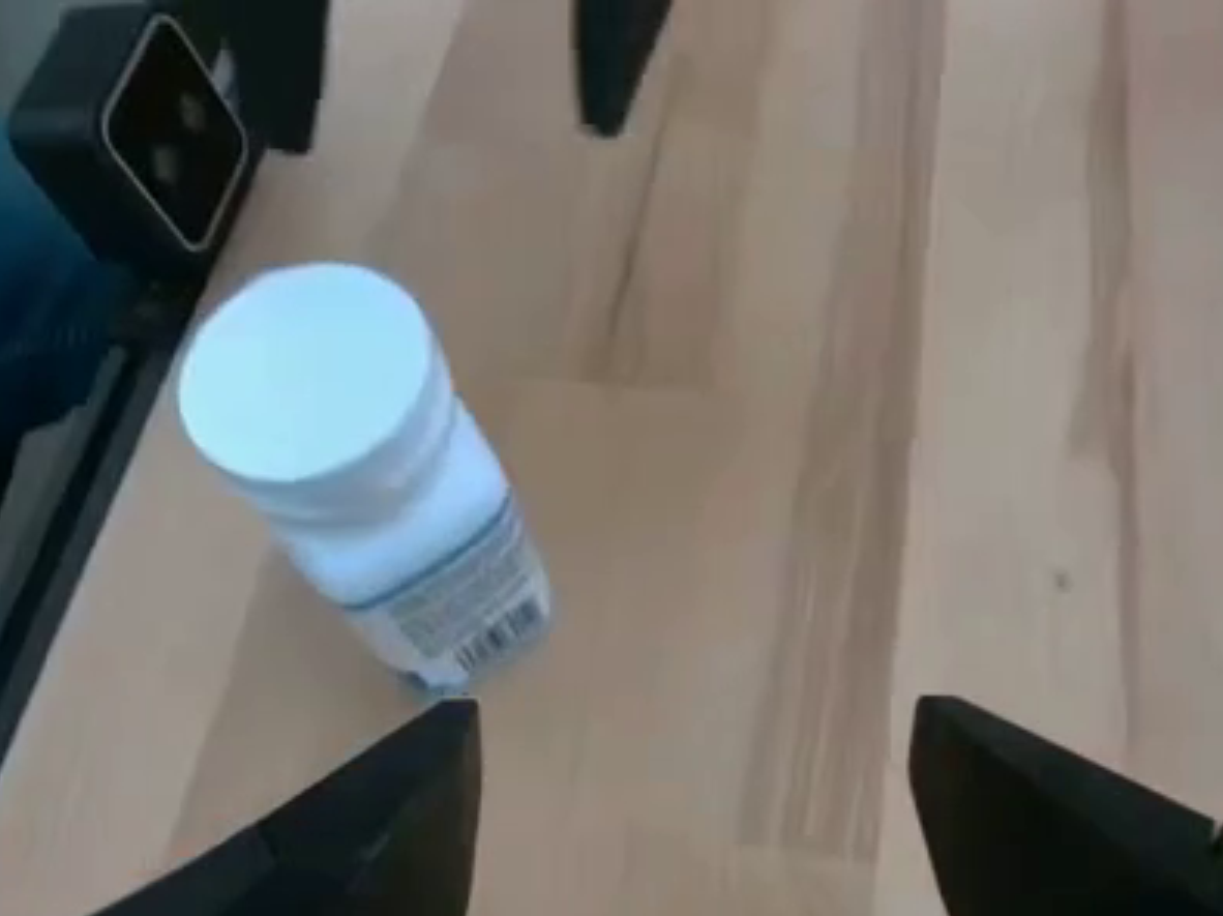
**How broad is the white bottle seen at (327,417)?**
A gripper closing on the white bottle seen at (327,417) needs an opening of about 4 cm.

